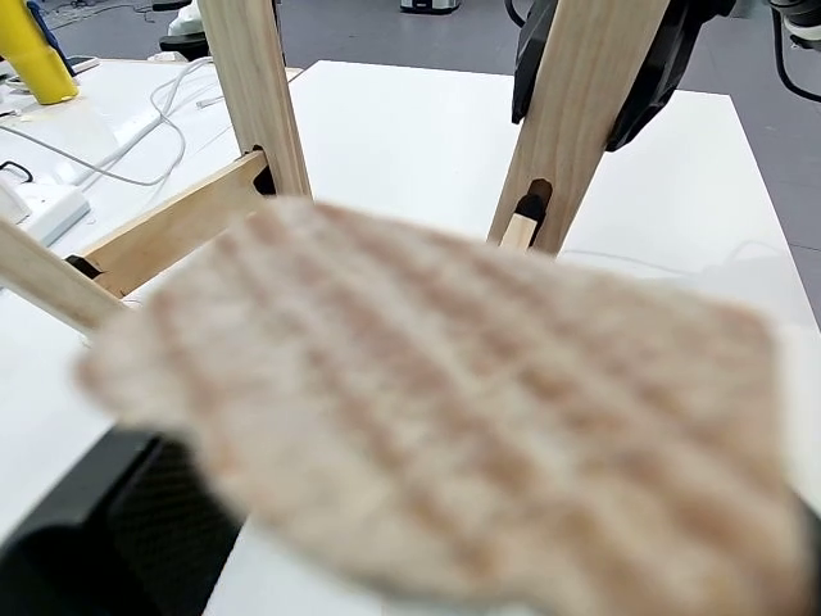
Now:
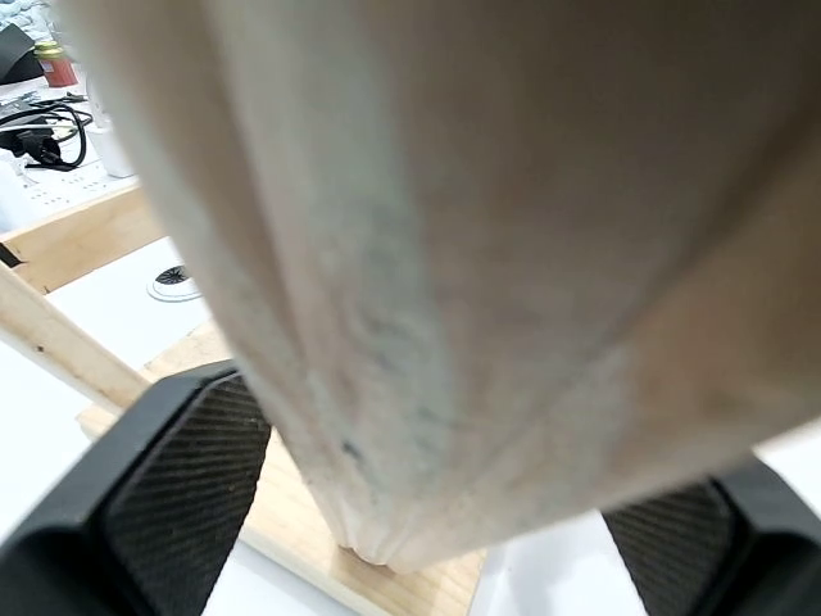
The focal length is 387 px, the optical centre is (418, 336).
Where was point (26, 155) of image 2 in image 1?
out of view
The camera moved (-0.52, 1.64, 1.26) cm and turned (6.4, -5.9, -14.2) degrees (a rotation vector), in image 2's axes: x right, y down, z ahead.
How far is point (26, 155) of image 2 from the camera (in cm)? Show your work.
Same point in image 1: out of view, so can't triangulate
Depth by eye ≈ 51.5 cm
